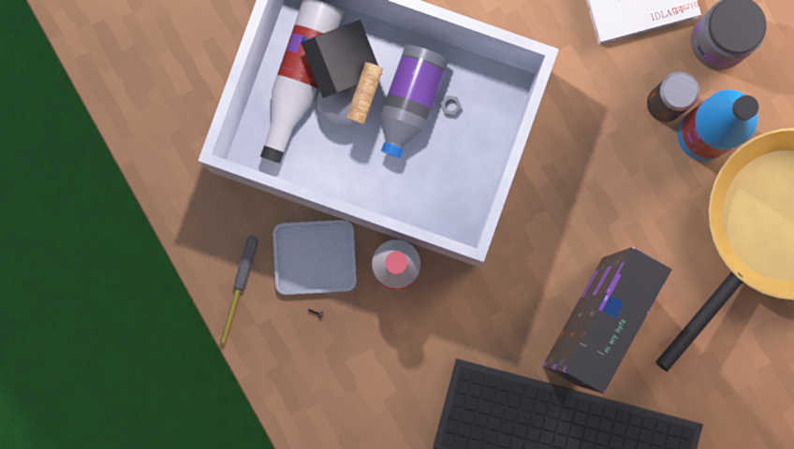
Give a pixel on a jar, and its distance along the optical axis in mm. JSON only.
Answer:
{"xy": [728, 33], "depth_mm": 2318}

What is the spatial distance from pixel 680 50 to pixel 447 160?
1.211 ft

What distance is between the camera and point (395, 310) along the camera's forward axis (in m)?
2.430

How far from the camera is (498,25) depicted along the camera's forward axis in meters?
2.455

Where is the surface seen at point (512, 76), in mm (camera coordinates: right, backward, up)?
(165, -2447, 211)

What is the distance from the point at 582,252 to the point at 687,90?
282 millimetres

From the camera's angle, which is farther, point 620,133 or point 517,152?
point 620,133

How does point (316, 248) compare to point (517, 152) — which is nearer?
point (517, 152)

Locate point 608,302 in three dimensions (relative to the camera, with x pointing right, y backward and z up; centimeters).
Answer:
(26.0, -211.8, -9.6)

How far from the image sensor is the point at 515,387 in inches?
94.73

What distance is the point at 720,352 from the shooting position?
2426 millimetres

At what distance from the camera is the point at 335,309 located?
2430 mm

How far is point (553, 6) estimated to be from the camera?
8.060 feet

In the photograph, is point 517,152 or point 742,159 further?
point 742,159

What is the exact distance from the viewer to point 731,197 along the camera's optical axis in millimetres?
2436

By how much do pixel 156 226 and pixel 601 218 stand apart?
0.631 m

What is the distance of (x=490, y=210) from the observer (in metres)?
2.292

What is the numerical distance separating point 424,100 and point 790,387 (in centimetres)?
65.6
